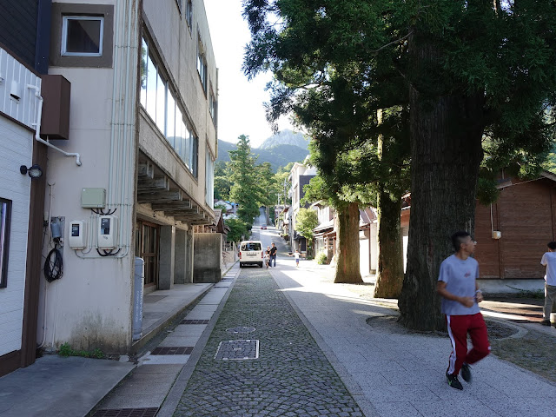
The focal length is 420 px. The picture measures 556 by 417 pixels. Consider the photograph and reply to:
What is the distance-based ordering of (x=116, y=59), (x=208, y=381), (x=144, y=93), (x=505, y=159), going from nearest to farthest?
1. (x=208, y=381)
2. (x=116, y=59)
3. (x=144, y=93)
4. (x=505, y=159)

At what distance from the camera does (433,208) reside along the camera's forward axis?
311 inches

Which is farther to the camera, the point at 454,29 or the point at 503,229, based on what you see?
the point at 503,229

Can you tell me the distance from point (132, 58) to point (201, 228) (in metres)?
17.8

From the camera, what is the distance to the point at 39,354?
609 centimetres

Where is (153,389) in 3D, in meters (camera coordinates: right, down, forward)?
(-1.47, 2.13, 4.94)

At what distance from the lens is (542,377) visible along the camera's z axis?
16.9ft

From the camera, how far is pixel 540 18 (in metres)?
5.98

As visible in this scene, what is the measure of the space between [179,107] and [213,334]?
7043 mm

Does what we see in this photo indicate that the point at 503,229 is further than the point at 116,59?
Yes

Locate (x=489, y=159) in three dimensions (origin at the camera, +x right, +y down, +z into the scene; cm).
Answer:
(571, -133, 1134)

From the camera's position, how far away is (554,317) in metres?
8.52

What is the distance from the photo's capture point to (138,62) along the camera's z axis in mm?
6926

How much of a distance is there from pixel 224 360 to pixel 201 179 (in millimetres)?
12374

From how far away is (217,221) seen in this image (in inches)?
1040

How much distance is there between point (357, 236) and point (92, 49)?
538 inches

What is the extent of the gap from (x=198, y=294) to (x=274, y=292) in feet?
9.65

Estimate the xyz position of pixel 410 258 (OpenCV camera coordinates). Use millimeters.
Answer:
(2599, 980, 8242)

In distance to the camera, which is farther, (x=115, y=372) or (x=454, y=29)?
(x=454, y=29)

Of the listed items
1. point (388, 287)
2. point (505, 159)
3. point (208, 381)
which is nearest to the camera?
point (208, 381)

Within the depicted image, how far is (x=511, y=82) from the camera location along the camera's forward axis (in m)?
6.18

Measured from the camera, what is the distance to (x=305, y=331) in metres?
8.24

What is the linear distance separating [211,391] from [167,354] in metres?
2.03
